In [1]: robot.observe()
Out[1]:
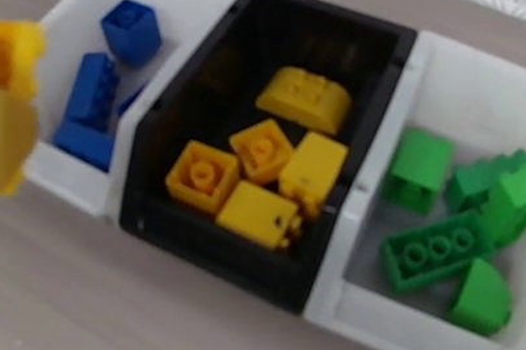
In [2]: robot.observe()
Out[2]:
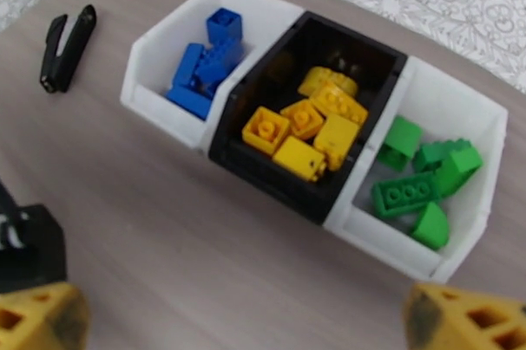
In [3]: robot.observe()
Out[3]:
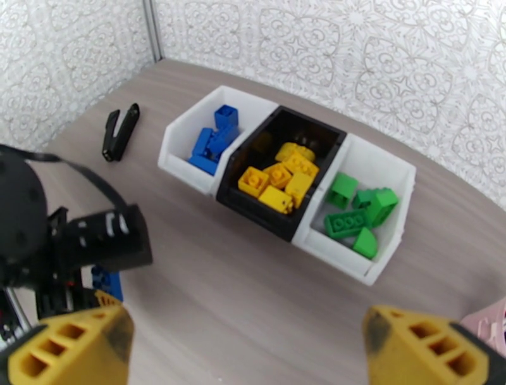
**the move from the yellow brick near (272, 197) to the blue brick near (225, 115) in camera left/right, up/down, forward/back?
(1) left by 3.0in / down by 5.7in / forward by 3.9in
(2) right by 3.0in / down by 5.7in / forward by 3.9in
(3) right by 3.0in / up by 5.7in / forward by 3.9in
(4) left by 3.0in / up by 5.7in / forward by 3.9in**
4

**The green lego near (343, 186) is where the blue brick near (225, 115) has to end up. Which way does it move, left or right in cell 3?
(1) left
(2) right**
2

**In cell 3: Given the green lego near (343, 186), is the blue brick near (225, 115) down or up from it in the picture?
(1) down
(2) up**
2

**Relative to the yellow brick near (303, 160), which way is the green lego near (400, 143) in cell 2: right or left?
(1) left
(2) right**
2

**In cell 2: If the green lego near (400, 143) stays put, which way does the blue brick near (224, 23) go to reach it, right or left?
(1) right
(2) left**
1

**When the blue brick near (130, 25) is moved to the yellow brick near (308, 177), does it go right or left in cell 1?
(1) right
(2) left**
1

